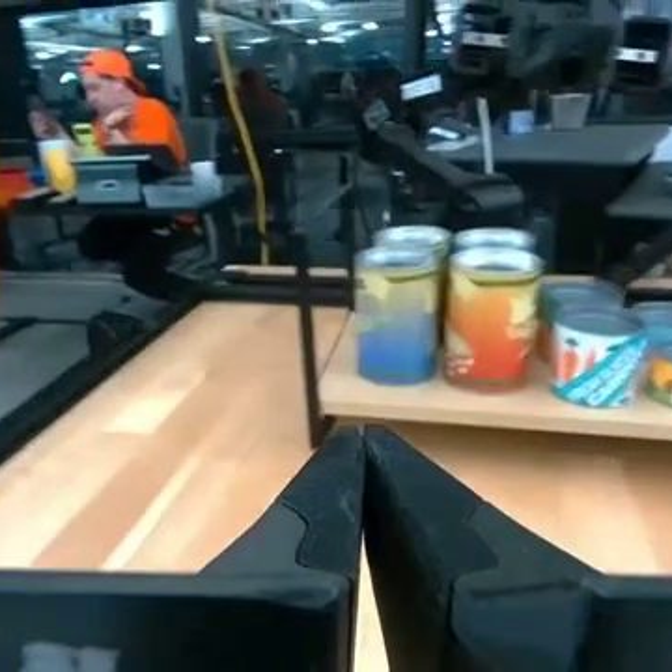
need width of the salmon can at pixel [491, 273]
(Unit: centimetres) 6.6 cm
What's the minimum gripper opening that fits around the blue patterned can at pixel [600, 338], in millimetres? 62 mm
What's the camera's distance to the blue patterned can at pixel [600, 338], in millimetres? 425 mm
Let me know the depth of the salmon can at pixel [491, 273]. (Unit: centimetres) 43.7 cm
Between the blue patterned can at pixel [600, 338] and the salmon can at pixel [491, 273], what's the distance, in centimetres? 8.8 cm
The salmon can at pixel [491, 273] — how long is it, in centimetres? 10.7 cm
